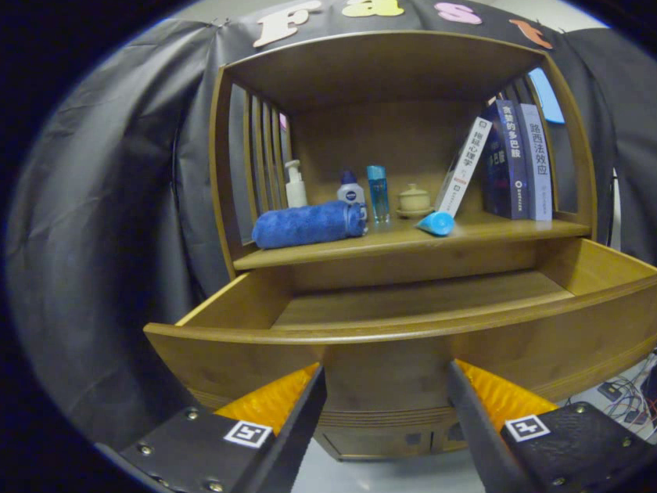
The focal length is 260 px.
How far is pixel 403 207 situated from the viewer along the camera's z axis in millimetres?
535

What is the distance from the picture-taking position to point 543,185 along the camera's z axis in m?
0.30

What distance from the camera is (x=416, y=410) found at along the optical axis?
0.436 feet

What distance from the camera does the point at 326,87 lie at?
0.47 metres

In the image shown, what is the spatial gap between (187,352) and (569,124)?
22.39 inches

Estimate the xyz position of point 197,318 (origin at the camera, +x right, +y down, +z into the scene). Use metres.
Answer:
(-0.137, 0.077, 0.227)

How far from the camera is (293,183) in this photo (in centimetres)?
56.2

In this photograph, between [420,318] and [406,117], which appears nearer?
[420,318]

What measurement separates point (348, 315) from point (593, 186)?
0.44 meters

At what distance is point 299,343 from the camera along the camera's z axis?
13.7 centimetres

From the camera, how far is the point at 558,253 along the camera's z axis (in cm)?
29.4

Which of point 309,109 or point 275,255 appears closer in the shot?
point 275,255

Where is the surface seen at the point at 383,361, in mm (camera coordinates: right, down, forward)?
(29, 74, 129)

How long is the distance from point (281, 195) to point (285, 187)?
1.05 inches

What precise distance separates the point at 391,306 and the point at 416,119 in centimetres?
54.6

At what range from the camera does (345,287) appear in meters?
0.47

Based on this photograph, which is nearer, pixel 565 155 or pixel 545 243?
pixel 545 243

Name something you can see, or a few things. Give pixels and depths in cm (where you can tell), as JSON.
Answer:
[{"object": "pump bottle", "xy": [294, 185], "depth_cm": 56.2}, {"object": "wooden cabinet", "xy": [396, 236]}, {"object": "small white bottle", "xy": [350, 191], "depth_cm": 56.8}, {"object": "rolled blue towel", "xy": [306, 223], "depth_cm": 37.0}, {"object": "leaning white book", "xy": [463, 166], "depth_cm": 41.7}, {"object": "small lidded pot", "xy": [414, 199], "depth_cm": 51.1}]
